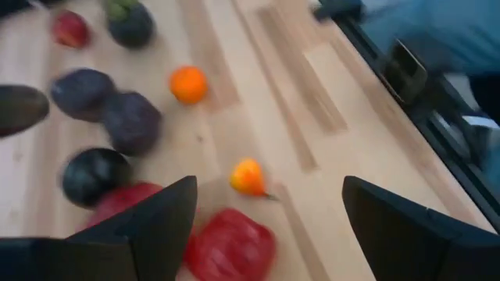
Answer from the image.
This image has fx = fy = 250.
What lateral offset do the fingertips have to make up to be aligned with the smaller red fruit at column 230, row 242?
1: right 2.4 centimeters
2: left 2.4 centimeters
2: left 2.4 centimeters

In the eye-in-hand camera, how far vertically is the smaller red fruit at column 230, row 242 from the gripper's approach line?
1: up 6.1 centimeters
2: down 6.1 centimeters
2: down 6.1 centimeters

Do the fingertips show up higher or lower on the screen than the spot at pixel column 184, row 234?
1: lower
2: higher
2: higher

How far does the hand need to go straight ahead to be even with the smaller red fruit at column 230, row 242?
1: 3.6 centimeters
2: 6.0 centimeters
1: 3.6 centimeters

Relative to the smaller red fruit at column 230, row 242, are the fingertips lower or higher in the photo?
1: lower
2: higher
2: higher

